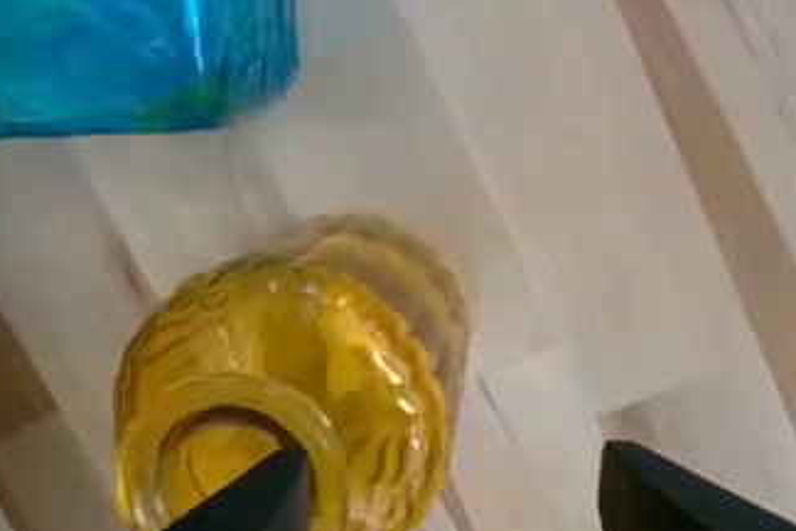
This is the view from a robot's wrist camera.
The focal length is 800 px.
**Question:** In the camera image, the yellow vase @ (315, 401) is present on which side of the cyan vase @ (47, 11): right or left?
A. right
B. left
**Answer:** A.

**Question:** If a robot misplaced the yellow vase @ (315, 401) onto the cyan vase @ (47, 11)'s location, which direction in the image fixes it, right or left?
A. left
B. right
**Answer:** B.

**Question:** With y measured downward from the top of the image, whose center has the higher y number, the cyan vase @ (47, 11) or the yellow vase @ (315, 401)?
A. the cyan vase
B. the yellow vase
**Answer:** B.

